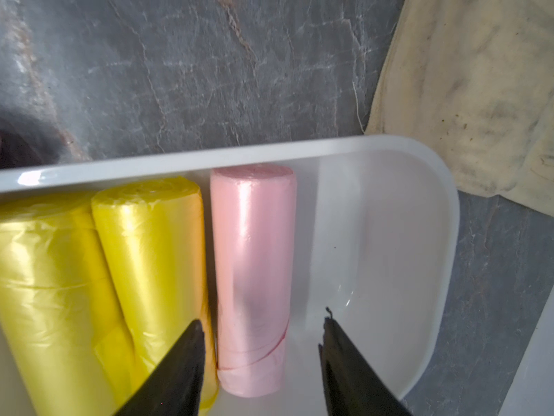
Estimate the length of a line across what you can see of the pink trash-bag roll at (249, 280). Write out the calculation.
True span ≈ 4.0 cm
Endpoints: (217, 282), (291, 279)
Span in the image = √((291 − 217)² + (282 − 279)²) = 74 px
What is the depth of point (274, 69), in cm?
13.5
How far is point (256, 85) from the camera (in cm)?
13.5
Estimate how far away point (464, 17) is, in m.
0.143
